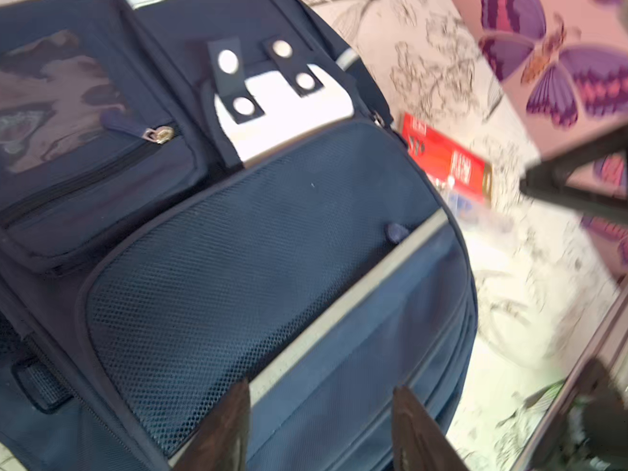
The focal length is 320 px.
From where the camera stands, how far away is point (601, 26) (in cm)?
46.4

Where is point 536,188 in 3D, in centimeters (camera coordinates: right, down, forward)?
(12.8, -2.6, 18.1)

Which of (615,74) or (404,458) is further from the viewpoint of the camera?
(615,74)

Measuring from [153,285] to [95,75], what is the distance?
15.3cm

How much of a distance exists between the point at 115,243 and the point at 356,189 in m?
0.161

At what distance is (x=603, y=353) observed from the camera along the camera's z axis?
47.1 cm

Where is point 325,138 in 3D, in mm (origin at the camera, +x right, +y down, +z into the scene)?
(9, -69, 241)

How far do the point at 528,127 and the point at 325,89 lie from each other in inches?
20.67

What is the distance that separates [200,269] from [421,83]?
16.81 inches

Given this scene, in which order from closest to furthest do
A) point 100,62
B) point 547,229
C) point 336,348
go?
point 336,348 → point 100,62 → point 547,229

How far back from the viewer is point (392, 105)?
43.2cm

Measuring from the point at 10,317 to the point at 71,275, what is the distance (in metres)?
0.038

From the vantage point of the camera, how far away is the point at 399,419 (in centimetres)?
8.6

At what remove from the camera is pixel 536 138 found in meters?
0.591

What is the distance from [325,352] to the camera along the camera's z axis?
8.00 inches

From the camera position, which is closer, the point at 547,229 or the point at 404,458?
the point at 404,458

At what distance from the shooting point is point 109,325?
6.66 inches

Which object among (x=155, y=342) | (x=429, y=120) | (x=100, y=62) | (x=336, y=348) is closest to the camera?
(x=155, y=342)

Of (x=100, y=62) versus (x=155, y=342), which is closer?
(x=155, y=342)

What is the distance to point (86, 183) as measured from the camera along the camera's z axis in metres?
0.202

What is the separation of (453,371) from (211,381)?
17.6 cm

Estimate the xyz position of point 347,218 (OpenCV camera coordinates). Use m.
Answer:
(0.024, -0.012, 0.231)

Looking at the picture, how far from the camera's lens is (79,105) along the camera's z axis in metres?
0.217
